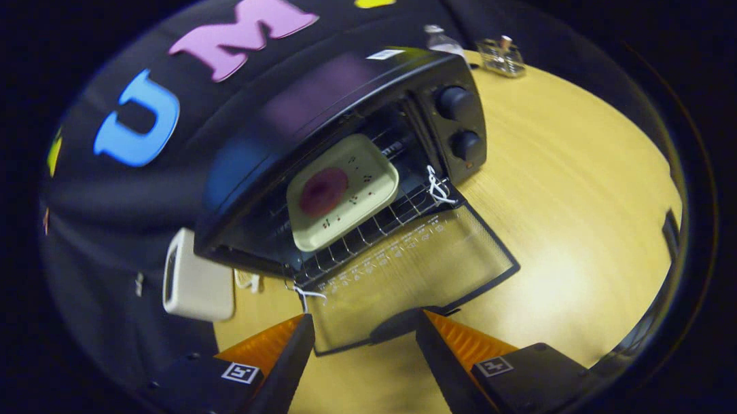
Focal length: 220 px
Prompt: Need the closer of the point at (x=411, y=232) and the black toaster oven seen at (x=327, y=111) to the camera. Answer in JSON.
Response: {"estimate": "black toaster oven seen at (x=327, y=111)"}

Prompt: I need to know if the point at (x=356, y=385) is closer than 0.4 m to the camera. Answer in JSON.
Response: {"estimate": true}

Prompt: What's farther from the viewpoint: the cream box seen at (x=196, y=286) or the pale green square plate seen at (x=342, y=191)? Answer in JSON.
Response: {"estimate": "cream box"}

